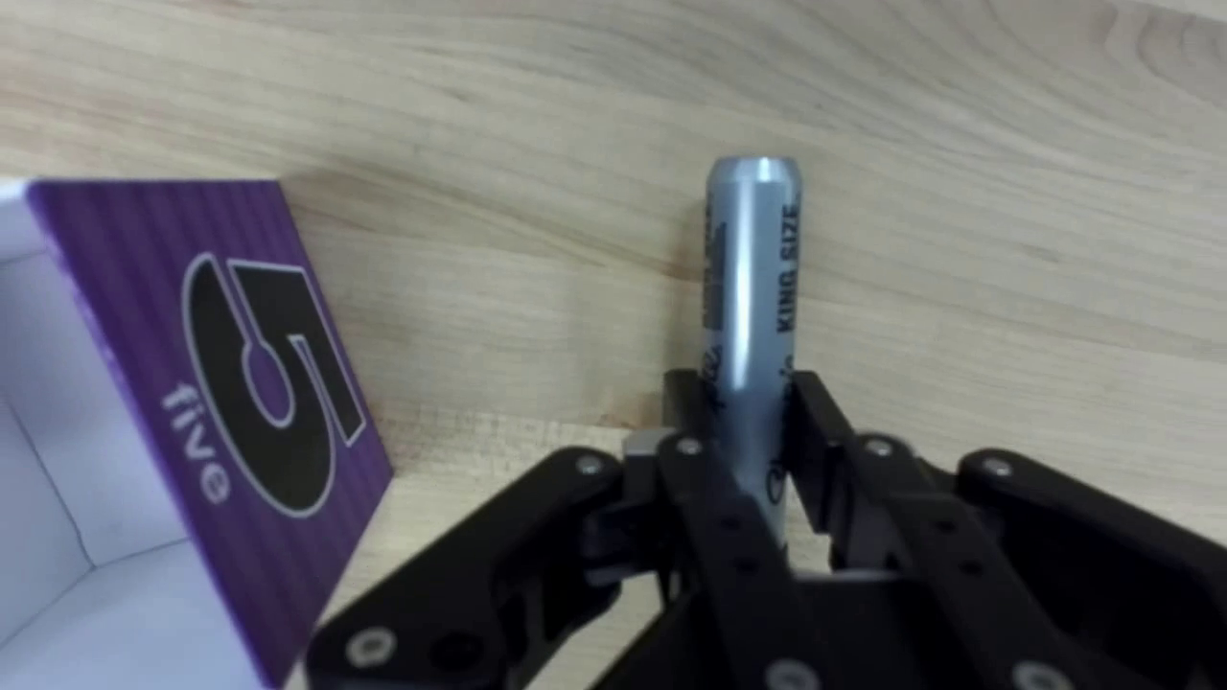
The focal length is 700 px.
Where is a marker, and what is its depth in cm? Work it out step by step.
Location: (752, 259)
Edge pixels: (704, 348), (793, 351)
Size in the image = √((793 - 704)² + (351 - 348)²) = 89 px
Actual size ≈ 2.0 cm
Depth = focal length × actual size / size in the image = 700 × 2.0 / 89 = 15.7 cm
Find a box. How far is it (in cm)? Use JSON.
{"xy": [277, 383], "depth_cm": 13.4}
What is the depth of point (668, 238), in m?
0.18
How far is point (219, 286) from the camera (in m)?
0.12
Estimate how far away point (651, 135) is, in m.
0.17
